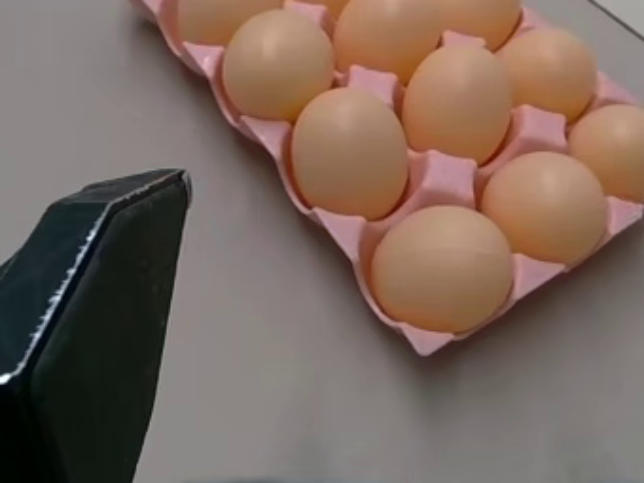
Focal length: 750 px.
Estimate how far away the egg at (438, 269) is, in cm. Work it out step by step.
True size ≈ 4.3 cm
Edge pixels: (370, 269), (512, 269)
Size in pixels = 512 − 370 = 142 px
Distance = focal length × true size ÷ size in pixels = 750 × 4.3 ÷ 142 = 22.7 cm
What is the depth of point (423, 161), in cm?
26.0
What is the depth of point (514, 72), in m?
0.286
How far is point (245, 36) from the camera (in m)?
0.269
